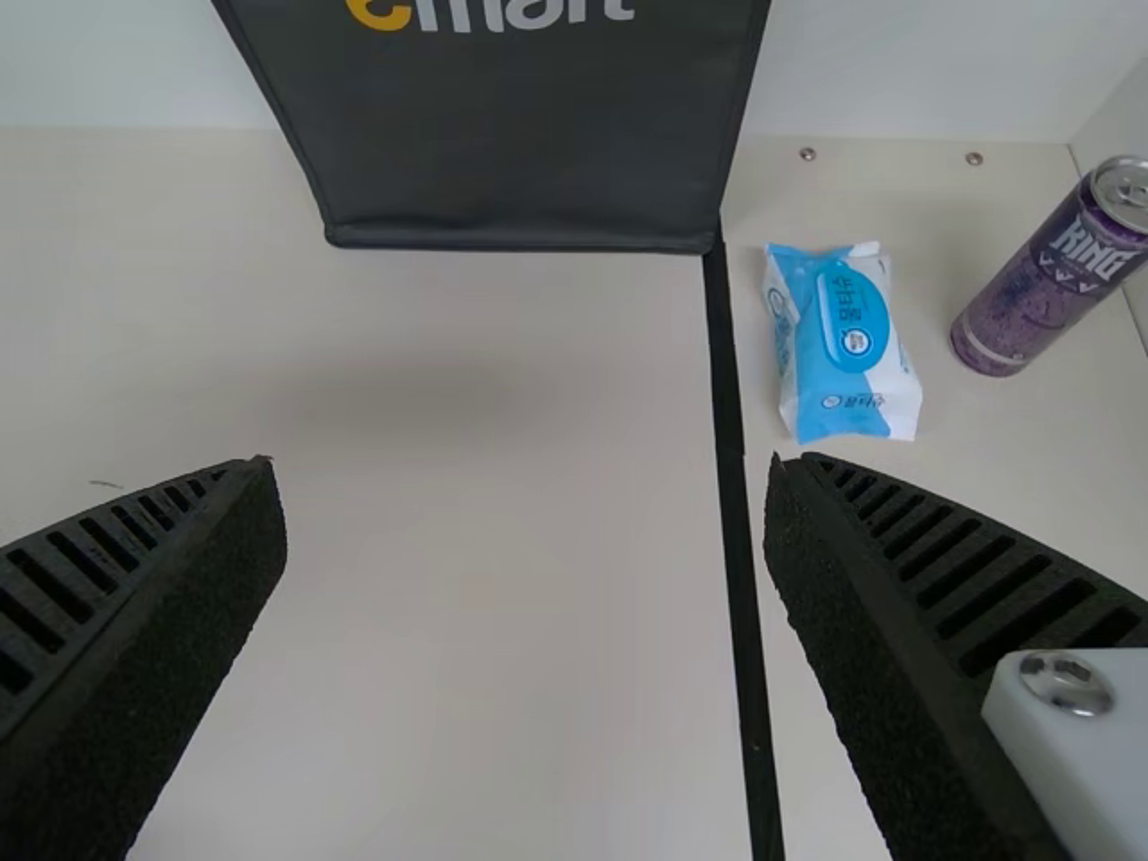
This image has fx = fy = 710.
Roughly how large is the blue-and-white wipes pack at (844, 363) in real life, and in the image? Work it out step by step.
Physical size ≈ 12.6 cm
Endpoints: (828, 252), (855, 433)
Size in the image = sqrt((855 - 828)^2 + (433 - 252)^2) = 183 px
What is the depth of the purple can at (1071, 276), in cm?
40.6
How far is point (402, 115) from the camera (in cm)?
42.6
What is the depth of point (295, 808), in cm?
37.9
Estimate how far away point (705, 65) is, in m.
0.399
